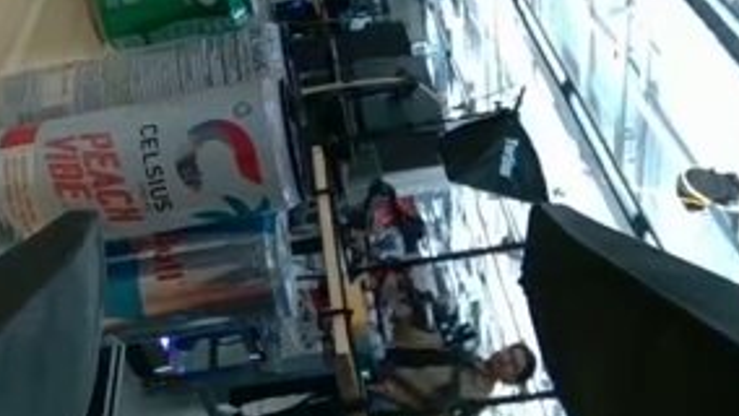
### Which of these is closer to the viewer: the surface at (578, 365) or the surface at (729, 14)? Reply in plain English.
The nearer to the camera, of the surface at (578, 365) and the surface at (729, 14), is the surface at (578, 365).

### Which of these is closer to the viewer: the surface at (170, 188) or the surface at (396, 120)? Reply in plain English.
The nearer to the camera, of the surface at (170, 188) and the surface at (396, 120), is the surface at (170, 188).

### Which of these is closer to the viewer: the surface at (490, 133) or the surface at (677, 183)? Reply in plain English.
The nearer to the camera, of the surface at (490, 133) and the surface at (677, 183), is the surface at (490, 133).

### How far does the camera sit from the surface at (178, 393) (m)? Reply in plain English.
The surface at (178, 393) has a depth from the camera of 3.71 m.

